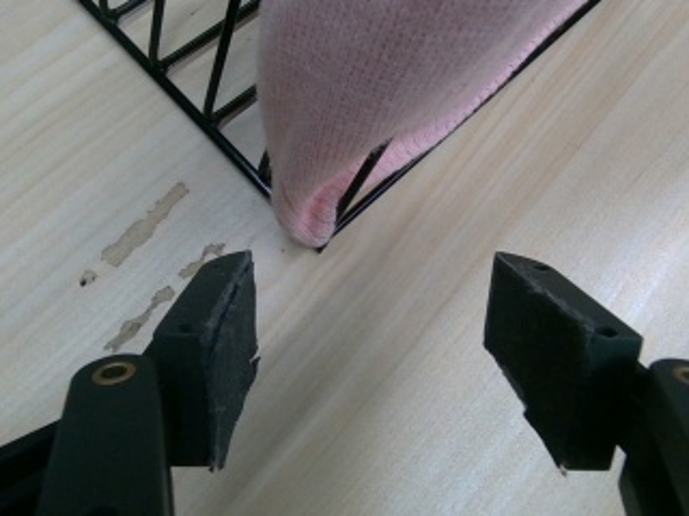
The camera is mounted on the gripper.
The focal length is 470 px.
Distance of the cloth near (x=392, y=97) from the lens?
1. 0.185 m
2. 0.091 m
2
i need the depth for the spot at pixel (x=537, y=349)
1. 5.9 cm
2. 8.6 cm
2
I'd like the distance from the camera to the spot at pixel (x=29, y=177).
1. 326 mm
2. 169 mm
2
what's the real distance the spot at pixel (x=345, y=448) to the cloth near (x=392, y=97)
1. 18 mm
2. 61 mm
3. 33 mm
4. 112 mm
4
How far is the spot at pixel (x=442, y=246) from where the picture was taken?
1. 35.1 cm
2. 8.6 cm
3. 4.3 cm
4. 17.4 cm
4
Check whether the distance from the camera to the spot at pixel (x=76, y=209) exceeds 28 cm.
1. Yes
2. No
2
